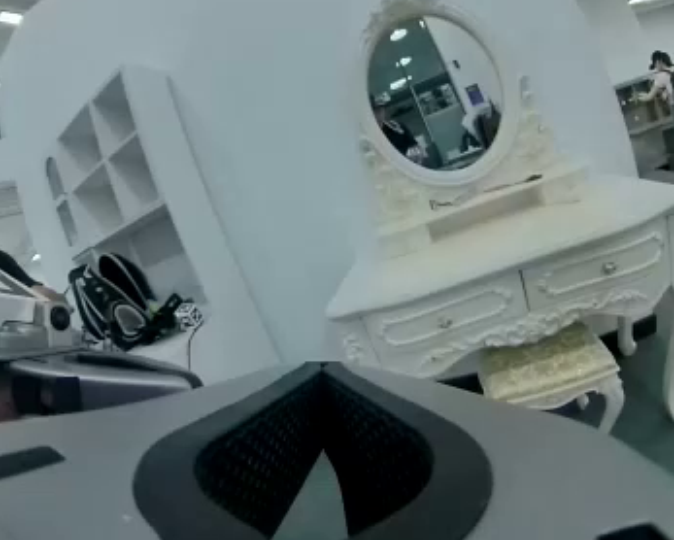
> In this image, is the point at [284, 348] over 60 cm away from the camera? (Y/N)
Y
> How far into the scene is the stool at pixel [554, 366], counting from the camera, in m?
About 0.677 m
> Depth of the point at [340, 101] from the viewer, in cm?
About 93.2 cm
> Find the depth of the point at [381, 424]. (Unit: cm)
About 8.5 cm
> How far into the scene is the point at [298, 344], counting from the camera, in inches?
About 53.0 in
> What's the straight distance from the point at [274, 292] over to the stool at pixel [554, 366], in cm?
About 105.1 cm
